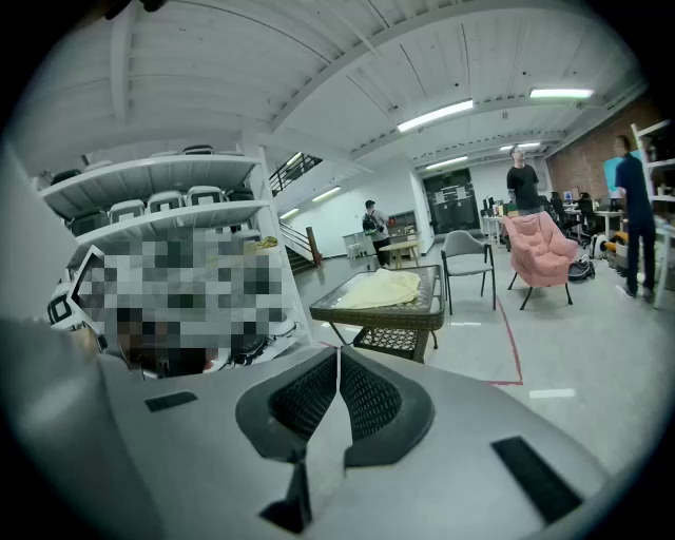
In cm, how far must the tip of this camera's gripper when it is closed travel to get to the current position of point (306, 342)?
163.0

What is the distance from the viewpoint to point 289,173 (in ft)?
16.090

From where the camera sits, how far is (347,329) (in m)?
1.763

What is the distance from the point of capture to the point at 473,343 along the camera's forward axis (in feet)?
3.219

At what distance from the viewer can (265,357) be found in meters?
1.194

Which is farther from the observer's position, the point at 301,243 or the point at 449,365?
the point at 301,243

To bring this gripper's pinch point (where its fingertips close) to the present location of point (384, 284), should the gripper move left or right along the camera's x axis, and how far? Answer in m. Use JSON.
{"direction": "right", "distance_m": 0.251}

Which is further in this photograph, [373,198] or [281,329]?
[373,198]

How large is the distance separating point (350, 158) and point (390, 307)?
3870 millimetres

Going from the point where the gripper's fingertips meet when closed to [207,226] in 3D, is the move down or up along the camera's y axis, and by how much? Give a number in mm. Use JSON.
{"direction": "up", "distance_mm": 494}

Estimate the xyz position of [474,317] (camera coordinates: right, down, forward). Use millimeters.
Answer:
(1300, 464, 1235)

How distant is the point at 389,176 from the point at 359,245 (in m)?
2.211

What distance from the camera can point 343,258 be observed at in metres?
5.323

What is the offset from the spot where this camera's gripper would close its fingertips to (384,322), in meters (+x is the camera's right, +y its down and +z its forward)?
(0.179, 0.145, 0.471)

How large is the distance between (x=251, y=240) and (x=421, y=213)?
444.1cm

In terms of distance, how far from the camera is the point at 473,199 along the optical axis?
456.3 centimetres

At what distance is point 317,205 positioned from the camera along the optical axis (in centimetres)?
561.9

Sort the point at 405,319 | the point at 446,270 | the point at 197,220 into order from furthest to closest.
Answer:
the point at 446,270 > the point at 197,220 > the point at 405,319

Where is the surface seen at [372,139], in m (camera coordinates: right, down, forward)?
(0.722, -2.798, 2.831)

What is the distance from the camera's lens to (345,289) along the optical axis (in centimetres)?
98.1

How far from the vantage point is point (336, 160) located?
312.3cm

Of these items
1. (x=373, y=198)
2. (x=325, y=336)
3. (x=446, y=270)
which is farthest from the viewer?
(x=373, y=198)

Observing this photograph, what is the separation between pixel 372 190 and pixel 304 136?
268.4 cm

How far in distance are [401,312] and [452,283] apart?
2081mm

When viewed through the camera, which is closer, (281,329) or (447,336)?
(447,336)

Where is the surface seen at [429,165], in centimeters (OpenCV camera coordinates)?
(274.1, -317.8, 393.8)

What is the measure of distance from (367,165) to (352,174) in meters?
0.581
